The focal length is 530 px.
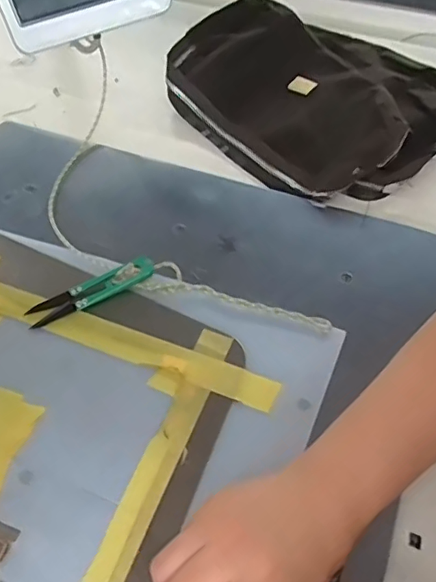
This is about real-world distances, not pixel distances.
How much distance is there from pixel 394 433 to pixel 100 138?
412 millimetres

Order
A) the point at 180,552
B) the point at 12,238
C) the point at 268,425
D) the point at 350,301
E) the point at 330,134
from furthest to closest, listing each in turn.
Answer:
1. the point at 330,134
2. the point at 12,238
3. the point at 350,301
4. the point at 268,425
5. the point at 180,552

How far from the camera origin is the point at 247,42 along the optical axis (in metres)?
0.560

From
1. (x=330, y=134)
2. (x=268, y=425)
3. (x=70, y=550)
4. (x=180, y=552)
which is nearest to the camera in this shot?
(x=180, y=552)

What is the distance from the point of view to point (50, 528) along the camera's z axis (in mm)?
334

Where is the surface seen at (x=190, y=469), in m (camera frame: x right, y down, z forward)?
(-0.018, 0.119, 0.350)

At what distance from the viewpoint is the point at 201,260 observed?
1.470 ft

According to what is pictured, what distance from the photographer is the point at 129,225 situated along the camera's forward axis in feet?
1.543

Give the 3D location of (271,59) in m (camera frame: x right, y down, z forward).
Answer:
(0.055, -0.239, 0.562)

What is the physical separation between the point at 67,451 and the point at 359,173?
1.101 ft

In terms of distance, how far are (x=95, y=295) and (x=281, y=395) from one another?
0.543ft

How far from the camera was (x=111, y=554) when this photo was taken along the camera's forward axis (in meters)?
0.323

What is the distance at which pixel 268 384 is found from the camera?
381mm

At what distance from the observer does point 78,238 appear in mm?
463

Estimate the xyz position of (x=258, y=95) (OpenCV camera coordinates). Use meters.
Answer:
(0.042, -0.201, 0.559)

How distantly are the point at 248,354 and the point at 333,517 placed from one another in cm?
13.8

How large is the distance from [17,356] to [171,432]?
5.31 inches

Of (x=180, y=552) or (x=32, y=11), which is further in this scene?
(x=32, y=11)

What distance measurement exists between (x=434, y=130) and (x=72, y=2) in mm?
346

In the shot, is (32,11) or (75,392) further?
(32,11)

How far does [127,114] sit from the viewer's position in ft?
1.878

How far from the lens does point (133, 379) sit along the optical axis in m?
0.386

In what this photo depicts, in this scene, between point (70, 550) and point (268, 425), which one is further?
point (268, 425)
